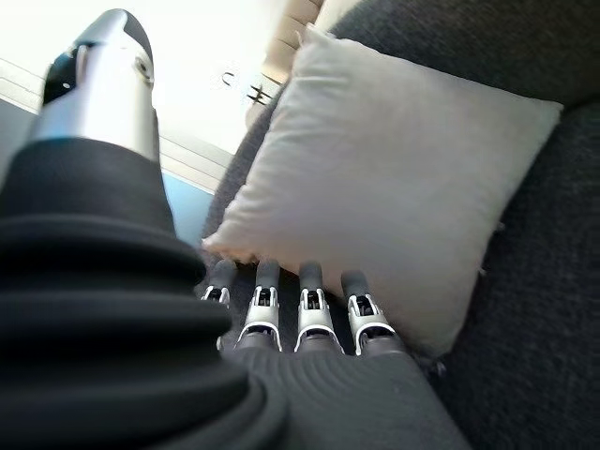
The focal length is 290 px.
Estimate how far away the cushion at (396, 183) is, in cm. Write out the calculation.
Actual size ≈ 33.4 cm
Edge pixels: (272, 124), (492, 229)
Size in the image = √((492 − 272)² + (229 − 124)²) = 244 px
Distance from the camera = focal length × actual size / size in the image = 290 × 33.4 / 244 = 39.7 cm
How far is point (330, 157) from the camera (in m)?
0.41
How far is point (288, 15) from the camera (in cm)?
181.7
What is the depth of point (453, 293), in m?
0.39
